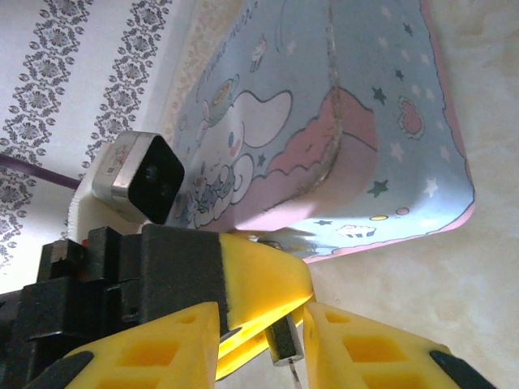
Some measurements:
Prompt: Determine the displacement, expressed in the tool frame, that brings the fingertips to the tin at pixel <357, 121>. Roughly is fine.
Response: right 0.03 m; up 0.05 m; forward 0.02 m

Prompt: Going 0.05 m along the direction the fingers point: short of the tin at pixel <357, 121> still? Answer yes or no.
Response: no

